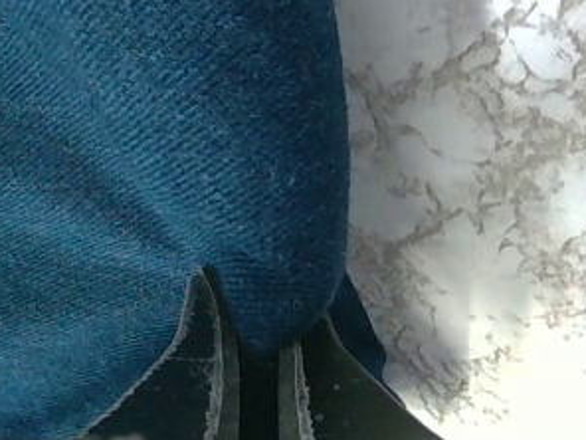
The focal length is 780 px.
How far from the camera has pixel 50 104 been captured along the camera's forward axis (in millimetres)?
140

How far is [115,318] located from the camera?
16.2cm

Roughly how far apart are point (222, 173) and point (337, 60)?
2.4cm

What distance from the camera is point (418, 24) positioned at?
0.360 ft

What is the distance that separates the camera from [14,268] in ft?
0.556

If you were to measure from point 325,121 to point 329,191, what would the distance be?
11 millimetres

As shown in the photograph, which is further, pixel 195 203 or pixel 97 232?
pixel 97 232

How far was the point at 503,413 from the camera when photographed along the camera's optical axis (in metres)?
0.170

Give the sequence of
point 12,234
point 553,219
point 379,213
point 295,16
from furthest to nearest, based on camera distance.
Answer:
point 12,234, point 379,213, point 553,219, point 295,16

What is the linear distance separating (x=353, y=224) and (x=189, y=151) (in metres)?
0.049

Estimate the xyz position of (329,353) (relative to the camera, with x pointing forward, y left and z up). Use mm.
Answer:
(105, -5, -18)

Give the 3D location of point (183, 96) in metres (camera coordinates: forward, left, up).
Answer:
(0.105, 0.015, 0.017)

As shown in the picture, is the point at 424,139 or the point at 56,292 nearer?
the point at 424,139

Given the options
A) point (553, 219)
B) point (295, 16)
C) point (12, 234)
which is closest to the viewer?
point (295, 16)

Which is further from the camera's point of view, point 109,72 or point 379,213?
point 379,213

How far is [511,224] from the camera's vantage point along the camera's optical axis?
0.129 metres

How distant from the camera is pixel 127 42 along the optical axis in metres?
0.104

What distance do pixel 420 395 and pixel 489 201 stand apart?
0.070 meters

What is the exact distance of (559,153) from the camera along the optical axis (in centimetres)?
11.3

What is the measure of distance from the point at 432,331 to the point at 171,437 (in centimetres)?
9.3

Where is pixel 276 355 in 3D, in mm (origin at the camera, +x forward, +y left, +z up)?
(111, 2, -19)

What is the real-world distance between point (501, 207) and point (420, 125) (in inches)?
0.75

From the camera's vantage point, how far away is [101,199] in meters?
0.146
